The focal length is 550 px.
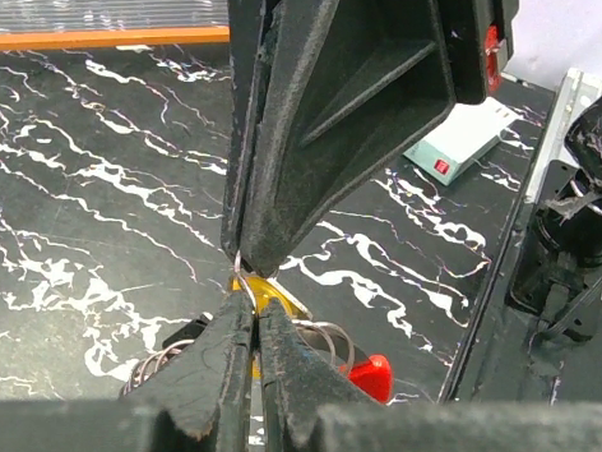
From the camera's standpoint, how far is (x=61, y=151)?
0.456 m

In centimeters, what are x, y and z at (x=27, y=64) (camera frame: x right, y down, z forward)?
(-26.6, -15.7, 51.9)

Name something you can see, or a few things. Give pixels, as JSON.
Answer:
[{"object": "brass key", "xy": [274, 290]}]

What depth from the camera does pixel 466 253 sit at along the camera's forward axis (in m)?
0.473

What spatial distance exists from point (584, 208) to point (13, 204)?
0.443m

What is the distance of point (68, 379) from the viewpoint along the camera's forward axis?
335mm

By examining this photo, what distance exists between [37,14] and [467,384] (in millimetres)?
529

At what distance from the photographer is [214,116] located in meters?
0.522

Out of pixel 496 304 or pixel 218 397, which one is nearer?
pixel 218 397

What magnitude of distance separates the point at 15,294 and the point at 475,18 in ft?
1.111

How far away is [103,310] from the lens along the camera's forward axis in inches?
14.56

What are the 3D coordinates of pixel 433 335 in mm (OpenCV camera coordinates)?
(97, 81, 413)

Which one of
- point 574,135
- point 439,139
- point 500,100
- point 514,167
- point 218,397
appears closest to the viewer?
point 218,397

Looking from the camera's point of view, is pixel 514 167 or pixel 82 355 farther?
pixel 514 167

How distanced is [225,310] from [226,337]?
0.021 meters

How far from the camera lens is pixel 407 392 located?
0.379m

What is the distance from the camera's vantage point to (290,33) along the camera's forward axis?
0.136 meters

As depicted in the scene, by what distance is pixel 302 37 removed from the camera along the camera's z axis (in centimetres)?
13.4
